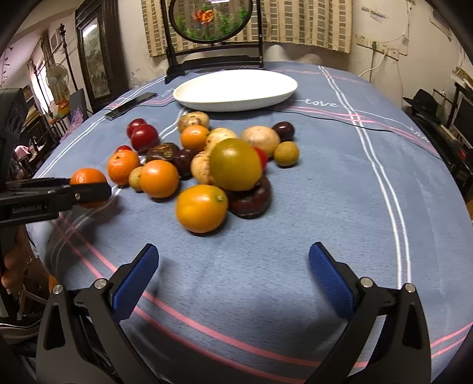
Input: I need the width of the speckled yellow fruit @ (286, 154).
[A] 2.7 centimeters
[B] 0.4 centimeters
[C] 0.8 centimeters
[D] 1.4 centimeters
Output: [A]
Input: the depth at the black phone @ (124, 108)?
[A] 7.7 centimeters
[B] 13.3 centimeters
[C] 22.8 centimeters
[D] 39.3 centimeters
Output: [D]
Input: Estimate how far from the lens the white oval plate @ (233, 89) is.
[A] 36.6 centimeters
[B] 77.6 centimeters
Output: [A]
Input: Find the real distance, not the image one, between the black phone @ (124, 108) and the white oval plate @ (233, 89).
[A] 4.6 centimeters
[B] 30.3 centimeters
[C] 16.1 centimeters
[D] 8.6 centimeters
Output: [B]
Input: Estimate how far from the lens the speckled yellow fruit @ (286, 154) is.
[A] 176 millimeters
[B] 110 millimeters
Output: [A]
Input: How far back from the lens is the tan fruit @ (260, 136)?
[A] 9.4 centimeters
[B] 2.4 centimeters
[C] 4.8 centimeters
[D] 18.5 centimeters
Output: [D]
